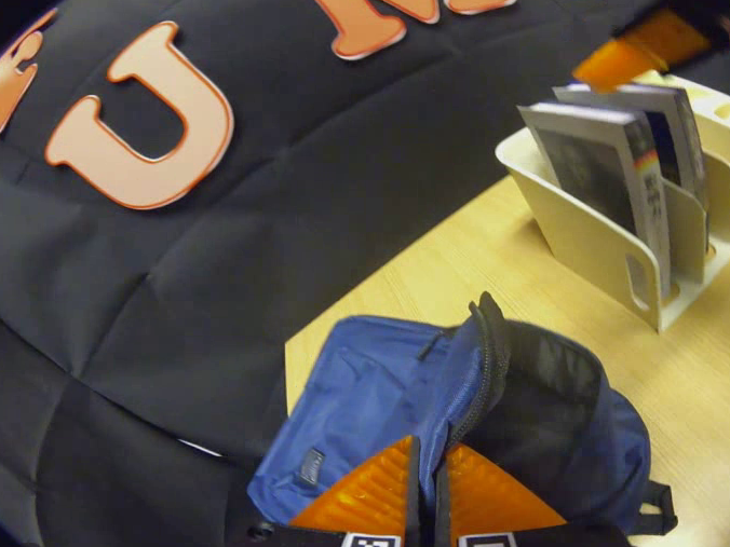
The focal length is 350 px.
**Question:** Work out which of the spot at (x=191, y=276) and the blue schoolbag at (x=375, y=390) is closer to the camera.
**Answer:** The blue schoolbag at (x=375, y=390).

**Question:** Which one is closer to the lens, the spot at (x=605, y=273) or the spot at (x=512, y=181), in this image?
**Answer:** The spot at (x=605, y=273).

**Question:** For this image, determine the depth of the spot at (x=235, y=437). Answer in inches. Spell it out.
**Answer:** Twenty-seven inches.

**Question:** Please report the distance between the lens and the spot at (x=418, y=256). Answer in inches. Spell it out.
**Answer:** Twenty-six inches.

